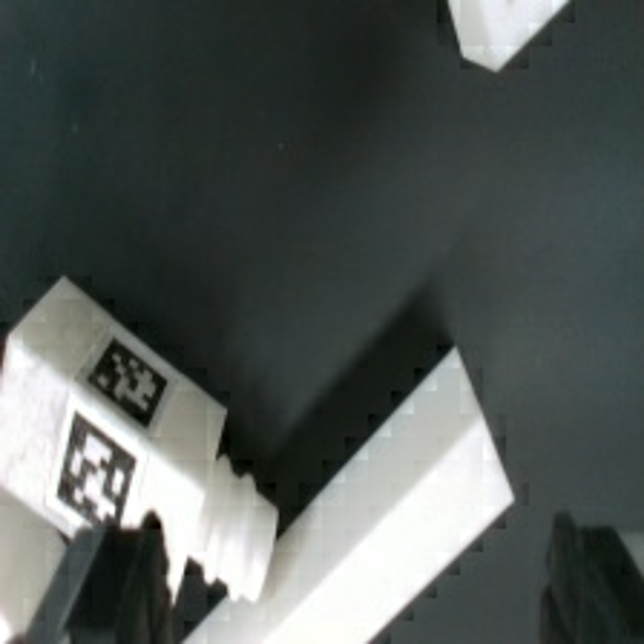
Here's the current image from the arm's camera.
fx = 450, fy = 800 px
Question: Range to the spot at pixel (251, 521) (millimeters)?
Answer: Around 166 millimeters

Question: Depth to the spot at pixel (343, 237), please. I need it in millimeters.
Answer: Around 158 millimeters

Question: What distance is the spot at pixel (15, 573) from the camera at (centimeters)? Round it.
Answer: Around 15 centimeters

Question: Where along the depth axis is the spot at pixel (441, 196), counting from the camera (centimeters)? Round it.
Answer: Around 15 centimeters

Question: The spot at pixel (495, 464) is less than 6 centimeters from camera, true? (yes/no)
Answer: No

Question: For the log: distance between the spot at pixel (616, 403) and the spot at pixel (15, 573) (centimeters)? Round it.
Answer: Around 21 centimeters

